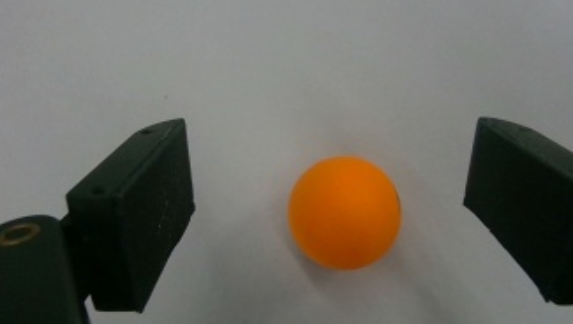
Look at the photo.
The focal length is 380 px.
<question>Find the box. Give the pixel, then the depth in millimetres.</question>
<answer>No box in view.</answer>
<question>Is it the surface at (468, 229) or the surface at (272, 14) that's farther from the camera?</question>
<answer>surface at (272, 14)</answer>
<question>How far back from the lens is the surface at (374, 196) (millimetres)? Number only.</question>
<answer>123</answer>
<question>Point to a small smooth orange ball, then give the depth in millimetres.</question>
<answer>(344, 212), 123mm</answer>
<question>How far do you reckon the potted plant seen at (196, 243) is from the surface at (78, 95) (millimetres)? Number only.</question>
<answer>No potted plant in this image.</answer>
